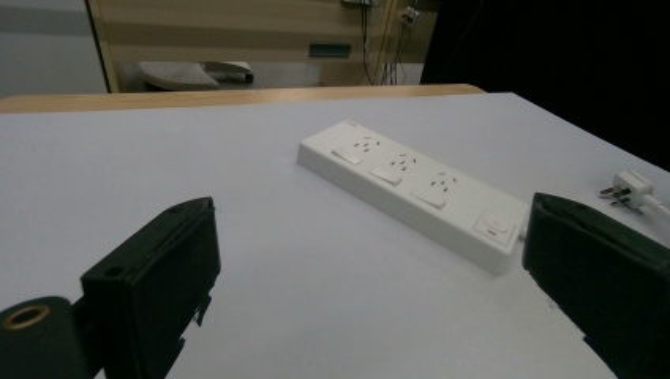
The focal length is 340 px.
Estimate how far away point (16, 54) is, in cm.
107.0
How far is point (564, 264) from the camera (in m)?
0.079
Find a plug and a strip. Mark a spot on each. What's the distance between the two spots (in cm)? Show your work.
Plug: pixel (628, 188), depth: about 38.1 cm
Strip: pixel (411, 185), depth: about 31.2 cm
Difference in the image plane: about 25.9 cm
Depth difference = 38.1 - 31.2 = 6.9 cm
Total distance = sqrt(difference in the image plane^2 + depth difference^2) = sqrt(25.9^2 + 6.9^2) = 26.8 cm
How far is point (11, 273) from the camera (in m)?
0.209
